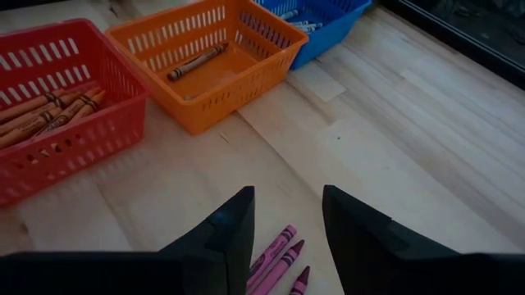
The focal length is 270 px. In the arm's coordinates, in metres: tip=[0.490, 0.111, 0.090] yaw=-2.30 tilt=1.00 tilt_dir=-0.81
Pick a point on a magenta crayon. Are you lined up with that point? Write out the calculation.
Magenta crayon: at (285, 262)
Where the gripper would land if lowered straight down: (262, 256)
Offset right in the picture ≈ 0.017 m
Offset up in the picture ≈ -0.004 m
Picture right, in the arm's axes = (cos(yaw), sin(yaw)) = (cos(-2.30), sin(-2.30)) = (-0.666, -0.746)
Picture up, in the arm's axes = (-sin(yaw), cos(yaw)) = (0.746, -0.666)
Move = offset right × picture right + offset up × picture up = 0.017 × (-0.666, -0.746) + (-0.004) × (0.746, -0.666) = (-0.014, -0.010) m
Target = tip + move = (0.490, 0.111) + (-0.014, -0.010) = (0.476, 0.101) m
Length of the move = √((-0.014)² + (-0.010)²) = 0.017 m
Lined up (within 0.02 m)? 0.017 < 0.02, so yes
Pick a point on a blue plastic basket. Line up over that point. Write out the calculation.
Blue plastic basket: at (317, 13)
Where the gripper would land if lowered straight down: (262, 256)
Offset right in the picture ≈ 0.079 m
Offset up in the picture ≈ 0.353 m
Picture right, in the arm's axes = (cos(yaw), sin(yaw)) = (cos(-2.30), sin(-2.30)) = (-0.666, -0.746)
Picture up, in the arm's axes = (-sin(yaw), cos(yaw)) = (0.746, -0.666)
Move = offset right × picture right + offset up × picture up = 0.079 × (-0.666, -0.746) + 0.353 × (0.746, -0.666) = (0.211, -0.294) m
Target = tip + move = (0.490, 0.111) + (0.211, -0.294) = (0.701, -0.183) m
Length of the move = √(0.211² + (-0.294)²) = 0.362 m
Lined up before the move (within 0.02 m)? 0.362 ≥ 0.02, so no
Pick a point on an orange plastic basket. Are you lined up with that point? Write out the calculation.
Orange plastic basket: at (166, 38)
Where the gripper would land if lowered straight down: (262, 256)
Offset right in the picture ≈ -0.102 m
Offset up in the picture ≈ 0.194 m
Picture right, in the arm's axes = (cos(yaw), sin(yaw)) = (cos(-2.30), sin(-2.30)) = (-0.666, -0.746)
Picture up, in the arm's axes = (-sin(yaw), cos(yaw)) = (0.746, -0.666)
Move = offset right × picture right + offset up × picture up = -0.102 × (-0.666, -0.746) + 0.194 × (0.746, -0.666) = (0.213, -0.053) m
Target = tip + move = (0.490, 0.111) + (0.213, -0.053) = (0.703, 0.058) m
Length of the move = √(0.213² + (-0.053)²) = 0.219 m
Lined up (within 0.02 m)? 0.219 ≥ 0.02, so no
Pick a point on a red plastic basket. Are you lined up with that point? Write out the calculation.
Red plastic basket: at (59, 56)
Where the gripper would land if lowered straight down: (262, 256)
Offset right in the picture ≈ -0.180 m
Offset up in the picture ≈ 0.145 m
Picture right, in the arm's axes = (cos(yaw), sin(yaw)) = (cos(-2.30), sin(-2.30)) = (-0.666, -0.746)
Picture up, in the arm's axes = (-sin(yaw), cos(yaw)) = (0.746, -0.666)
Move = offset right × picture right + offset up × picture up = -0.180 × (-0.666, -0.746) + 0.145 × (0.746, -0.666) = (0.228, 0.038) m
Target = tip + move = (0.490, 0.111) + (0.228, 0.038) = (0.718, 0.149) m
Length of the move = √(0.228² + 0.038²) = 0.231 m
Lined up (within 0.02 m)? 0.231 ≥ 0.02, so no
